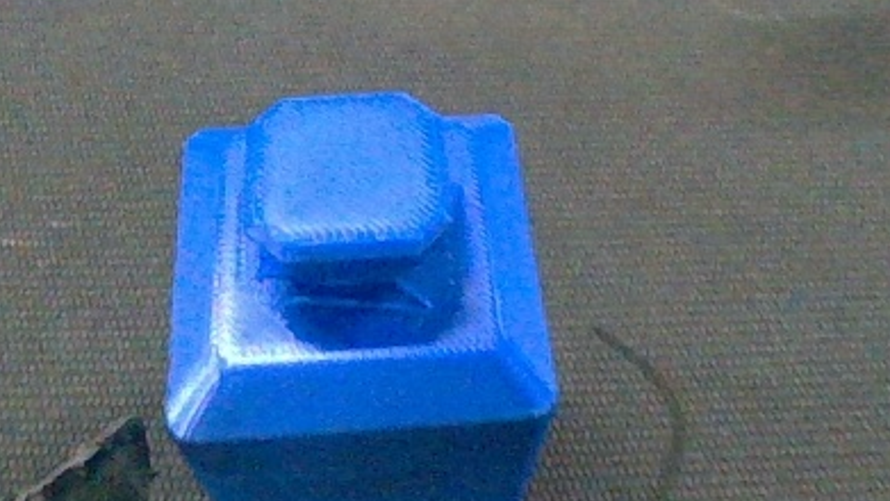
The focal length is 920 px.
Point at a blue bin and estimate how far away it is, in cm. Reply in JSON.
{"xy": [360, 404], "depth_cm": 10.6}
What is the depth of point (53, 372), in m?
0.187
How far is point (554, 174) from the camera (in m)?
0.217
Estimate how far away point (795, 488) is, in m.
0.179
